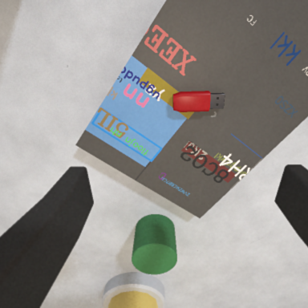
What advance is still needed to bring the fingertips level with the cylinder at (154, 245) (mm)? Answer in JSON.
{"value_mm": 64}

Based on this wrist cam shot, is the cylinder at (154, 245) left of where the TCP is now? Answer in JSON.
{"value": true}

